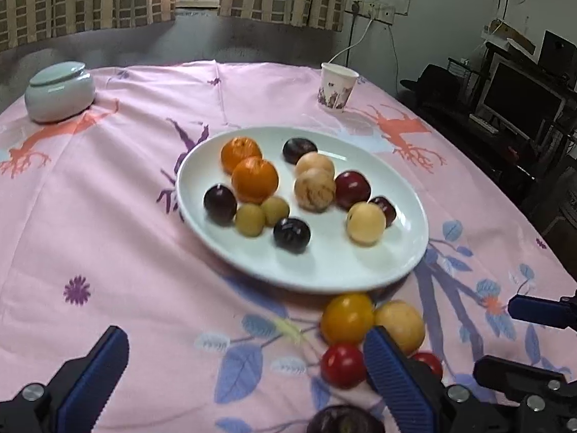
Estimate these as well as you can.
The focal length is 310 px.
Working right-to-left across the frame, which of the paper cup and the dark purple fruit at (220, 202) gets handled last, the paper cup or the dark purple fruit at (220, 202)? the dark purple fruit
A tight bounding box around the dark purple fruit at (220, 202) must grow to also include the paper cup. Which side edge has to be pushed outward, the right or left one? right
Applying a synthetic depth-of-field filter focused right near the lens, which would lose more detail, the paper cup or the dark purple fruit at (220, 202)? the paper cup
